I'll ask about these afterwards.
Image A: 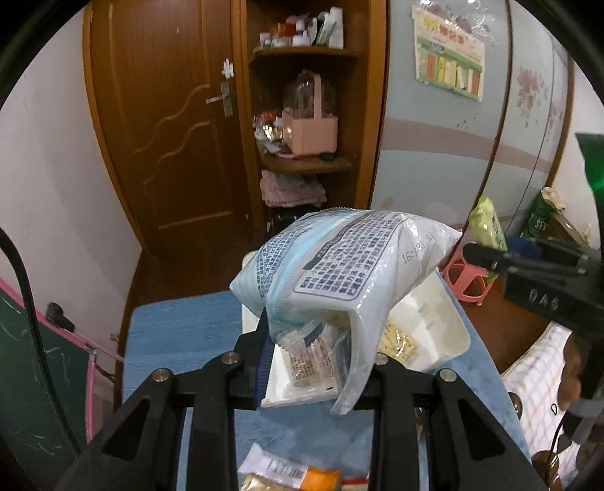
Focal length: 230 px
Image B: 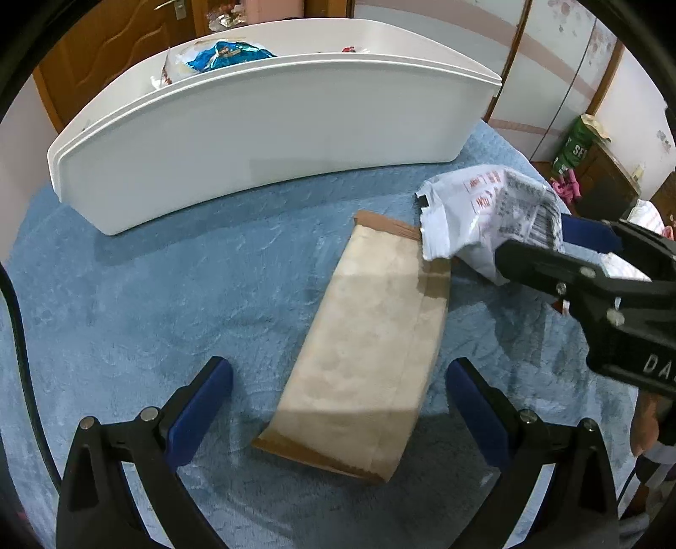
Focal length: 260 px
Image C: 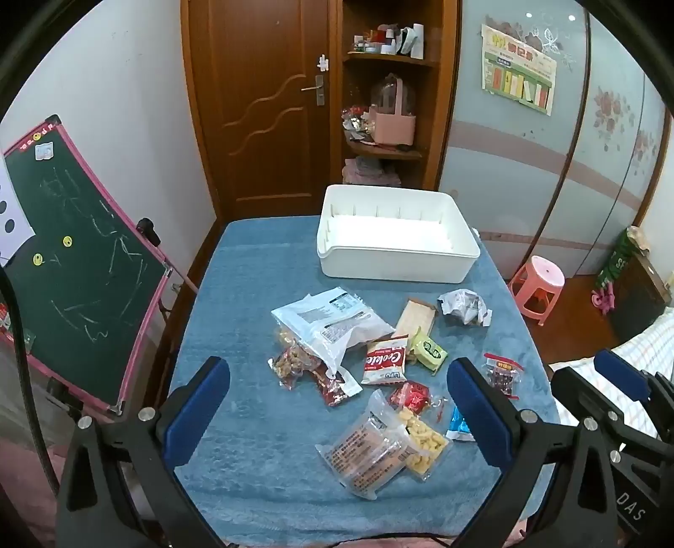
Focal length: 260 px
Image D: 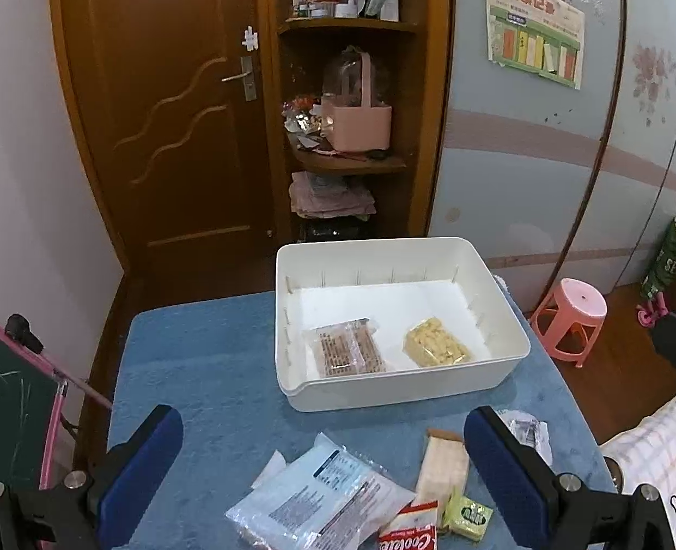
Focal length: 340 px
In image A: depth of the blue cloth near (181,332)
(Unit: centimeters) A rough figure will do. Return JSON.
{"answer_cm": 36}
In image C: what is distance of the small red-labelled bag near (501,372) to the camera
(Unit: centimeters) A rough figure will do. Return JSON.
{"answer_cm": 36}
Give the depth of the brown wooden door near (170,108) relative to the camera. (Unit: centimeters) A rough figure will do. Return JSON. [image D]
{"answer_cm": 113}
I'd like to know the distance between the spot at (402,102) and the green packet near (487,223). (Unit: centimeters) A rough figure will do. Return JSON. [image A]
{"answer_cm": 68}
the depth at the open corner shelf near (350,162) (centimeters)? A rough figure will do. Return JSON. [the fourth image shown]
{"answer_cm": 93}
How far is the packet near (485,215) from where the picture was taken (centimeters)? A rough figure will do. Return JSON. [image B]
{"answer_cm": 9}
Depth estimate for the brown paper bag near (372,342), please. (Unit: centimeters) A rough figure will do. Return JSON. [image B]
{"answer_cm": 10}
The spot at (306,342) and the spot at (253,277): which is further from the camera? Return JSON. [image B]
{"answer": "spot at (253,277)"}
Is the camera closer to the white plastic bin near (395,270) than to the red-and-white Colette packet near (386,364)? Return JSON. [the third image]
{"answer": false}
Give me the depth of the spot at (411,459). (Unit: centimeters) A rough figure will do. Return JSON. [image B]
{"answer_cm": 9}
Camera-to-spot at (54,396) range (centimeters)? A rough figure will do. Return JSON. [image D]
{"answer_cm": 48}
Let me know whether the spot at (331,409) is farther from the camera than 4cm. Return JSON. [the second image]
{"answer": true}
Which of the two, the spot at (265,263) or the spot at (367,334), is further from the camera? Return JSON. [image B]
{"answer": "spot at (265,263)"}
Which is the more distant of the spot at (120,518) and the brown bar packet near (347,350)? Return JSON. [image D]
{"answer": "brown bar packet near (347,350)"}
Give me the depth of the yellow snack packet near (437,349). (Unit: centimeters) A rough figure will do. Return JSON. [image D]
{"answer_cm": 43}
